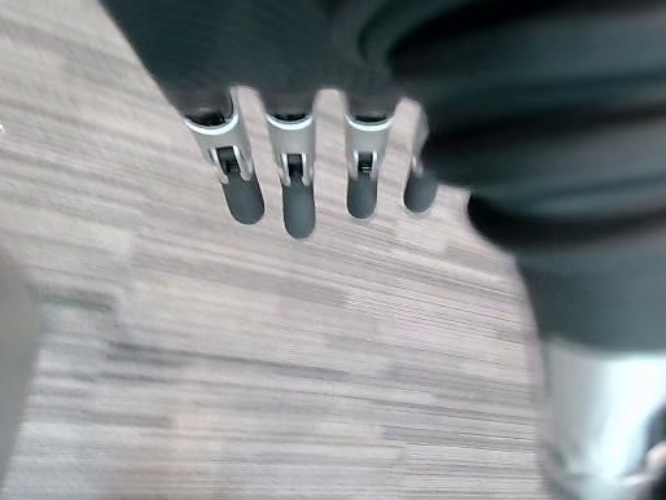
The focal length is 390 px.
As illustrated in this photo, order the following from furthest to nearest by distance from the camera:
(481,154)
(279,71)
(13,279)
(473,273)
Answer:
(473,273)
(13,279)
(279,71)
(481,154)

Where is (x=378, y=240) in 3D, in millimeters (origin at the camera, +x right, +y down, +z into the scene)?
(75, -16, 635)

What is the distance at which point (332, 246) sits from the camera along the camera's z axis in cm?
59.6

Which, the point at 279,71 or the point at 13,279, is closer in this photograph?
the point at 279,71

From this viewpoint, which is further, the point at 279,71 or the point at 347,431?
the point at 347,431

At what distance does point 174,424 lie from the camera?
47.3cm

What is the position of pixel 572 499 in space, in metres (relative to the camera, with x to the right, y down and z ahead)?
(0.070, 0.073, 0.109)

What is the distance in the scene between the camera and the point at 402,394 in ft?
2.020

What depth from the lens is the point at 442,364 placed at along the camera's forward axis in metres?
0.657

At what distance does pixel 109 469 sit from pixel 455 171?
0.545m

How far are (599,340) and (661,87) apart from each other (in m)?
0.038

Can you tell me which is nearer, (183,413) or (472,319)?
(183,413)

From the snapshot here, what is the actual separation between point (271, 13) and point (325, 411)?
0.565 meters

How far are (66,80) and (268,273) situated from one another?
33.1cm

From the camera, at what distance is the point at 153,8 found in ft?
0.217

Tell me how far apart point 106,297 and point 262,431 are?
0.263m

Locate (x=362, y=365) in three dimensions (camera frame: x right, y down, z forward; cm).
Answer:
(4.5, 18.0, 59.2)

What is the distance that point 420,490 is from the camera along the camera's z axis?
0.608 m

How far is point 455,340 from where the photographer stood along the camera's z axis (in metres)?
0.675

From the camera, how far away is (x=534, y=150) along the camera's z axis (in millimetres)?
51

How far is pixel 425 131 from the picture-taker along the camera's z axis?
65 millimetres

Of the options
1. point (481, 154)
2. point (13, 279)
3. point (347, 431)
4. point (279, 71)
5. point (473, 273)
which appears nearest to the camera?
point (481, 154)

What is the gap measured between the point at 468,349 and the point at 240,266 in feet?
1.408
